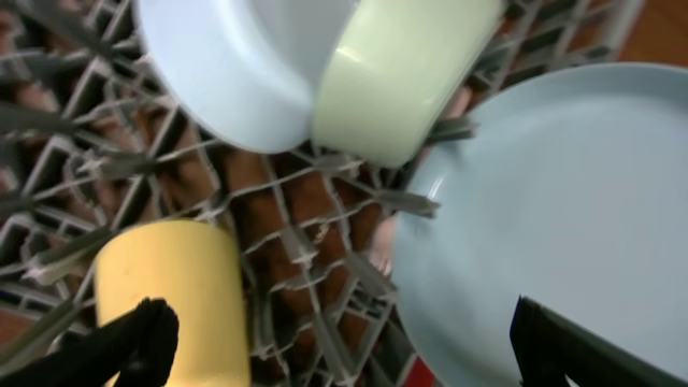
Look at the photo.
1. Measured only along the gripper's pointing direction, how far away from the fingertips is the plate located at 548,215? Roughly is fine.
4 inches.
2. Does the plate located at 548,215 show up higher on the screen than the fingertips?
Yes.
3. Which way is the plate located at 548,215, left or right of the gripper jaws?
Right.
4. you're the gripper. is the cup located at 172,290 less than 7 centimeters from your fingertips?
No.
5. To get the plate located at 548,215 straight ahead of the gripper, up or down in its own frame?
Down.
